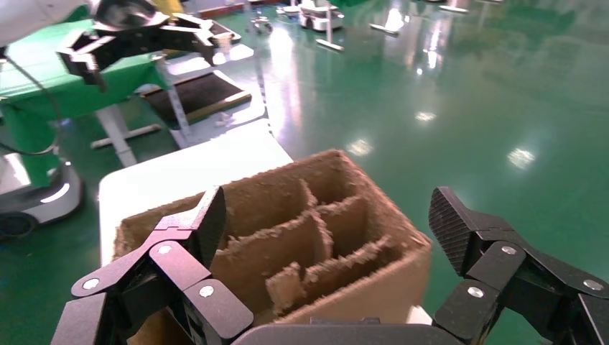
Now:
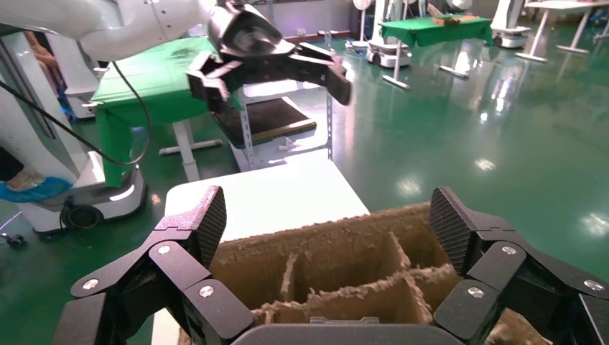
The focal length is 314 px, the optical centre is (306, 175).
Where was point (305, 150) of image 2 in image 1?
[243, 123]
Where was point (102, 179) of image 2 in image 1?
[27, 181]
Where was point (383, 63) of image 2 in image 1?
[316, 27]
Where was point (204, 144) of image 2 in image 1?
[140, 130]
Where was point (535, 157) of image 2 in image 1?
[461, 103]
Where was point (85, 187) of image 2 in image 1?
[9, 192]
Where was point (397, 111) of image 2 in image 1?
[335, 74]
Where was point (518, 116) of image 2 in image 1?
[449, 67]
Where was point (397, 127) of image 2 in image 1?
[336, 90]
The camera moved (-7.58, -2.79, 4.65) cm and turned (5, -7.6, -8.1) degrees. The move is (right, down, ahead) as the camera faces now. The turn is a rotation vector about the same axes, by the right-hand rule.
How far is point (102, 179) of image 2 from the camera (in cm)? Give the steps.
In image 1: (27, 181)
Lens distortion: small
Without the rotation = (27, 181) rotated by (-5, 7.6, 8.1) degrees = (94, 174)
Disparity in x = 94 - 102 = -8 px, too small to triangulate
Depth by eye ≈ 176.3 cm
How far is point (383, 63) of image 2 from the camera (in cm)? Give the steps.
In image 1: (316, 27)
Lens distortion: small
Without the rotation = (316, 27) rotated by (-5, 7.6, 8.1) degrees = (375, 63)
Disparity in x = 375 - 383 = -8 px, too small to triangulate
Depth by eye ≈ 472.5 cm
